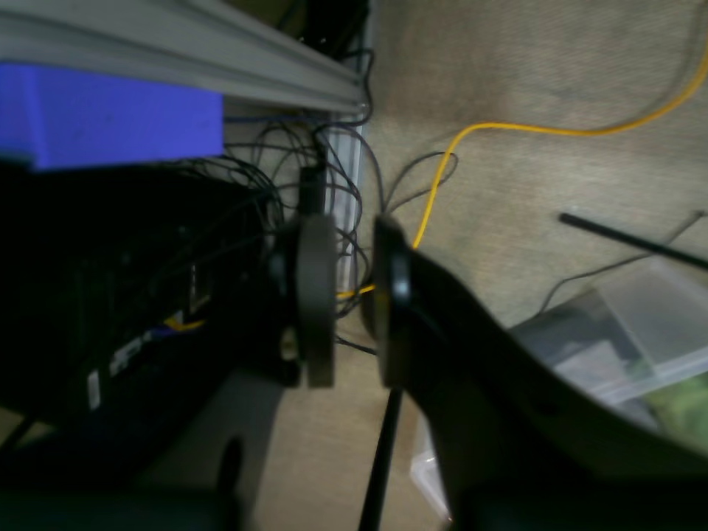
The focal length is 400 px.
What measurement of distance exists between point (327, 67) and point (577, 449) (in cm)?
47.1

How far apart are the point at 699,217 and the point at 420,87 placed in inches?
20.12

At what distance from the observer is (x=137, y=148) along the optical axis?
21.1 centimetres

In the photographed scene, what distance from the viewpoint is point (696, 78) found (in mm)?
606

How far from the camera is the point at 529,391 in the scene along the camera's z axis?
0.193ft

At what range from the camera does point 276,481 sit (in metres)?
1.101

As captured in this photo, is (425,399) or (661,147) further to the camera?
(661,147)

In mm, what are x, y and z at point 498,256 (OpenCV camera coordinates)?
(270, -17, 760)

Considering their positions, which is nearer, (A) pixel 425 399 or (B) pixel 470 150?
(A) pixel 425 399

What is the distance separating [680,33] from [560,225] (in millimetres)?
319

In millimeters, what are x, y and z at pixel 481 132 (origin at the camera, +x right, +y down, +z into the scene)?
(221, -230, 698)

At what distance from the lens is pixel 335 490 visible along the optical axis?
106.2 centimetres

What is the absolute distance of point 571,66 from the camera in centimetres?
63.8

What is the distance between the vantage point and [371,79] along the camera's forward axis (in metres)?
0.712

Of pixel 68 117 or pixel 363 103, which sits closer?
pixel 68 117

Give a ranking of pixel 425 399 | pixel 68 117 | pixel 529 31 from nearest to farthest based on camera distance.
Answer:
pixel 425 399 < pixel 68 117 < pixel 529 31

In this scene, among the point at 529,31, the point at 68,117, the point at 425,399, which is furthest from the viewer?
the point at 529,31

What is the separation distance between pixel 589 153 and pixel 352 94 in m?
0.411

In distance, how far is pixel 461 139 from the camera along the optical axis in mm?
708

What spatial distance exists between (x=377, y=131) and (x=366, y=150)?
1.47 inches

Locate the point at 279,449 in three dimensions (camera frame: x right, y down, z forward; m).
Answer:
(-0.195, 0.486, 1.064)

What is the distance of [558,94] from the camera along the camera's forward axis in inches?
25.82

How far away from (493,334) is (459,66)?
0.711 m
